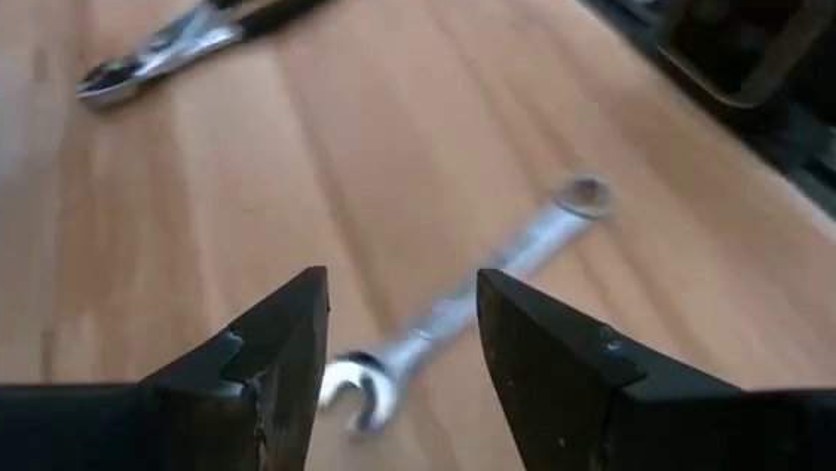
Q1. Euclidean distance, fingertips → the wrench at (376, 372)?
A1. Estimated at 3.7 centimeters.

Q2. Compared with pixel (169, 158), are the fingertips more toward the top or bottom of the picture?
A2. The fingertips are closer to the bottom edge than pixel (169, 158).

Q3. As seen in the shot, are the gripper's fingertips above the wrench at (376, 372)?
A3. Yes.

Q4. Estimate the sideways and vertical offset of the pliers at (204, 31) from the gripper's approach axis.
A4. The gripper should go 8.8 centimeters left and 5.6 centimeters up.

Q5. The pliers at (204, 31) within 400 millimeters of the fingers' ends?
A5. Yes.

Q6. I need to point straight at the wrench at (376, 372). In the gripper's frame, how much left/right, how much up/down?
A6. Shift 0.7 centimeters left and 3.4 centimeters down.

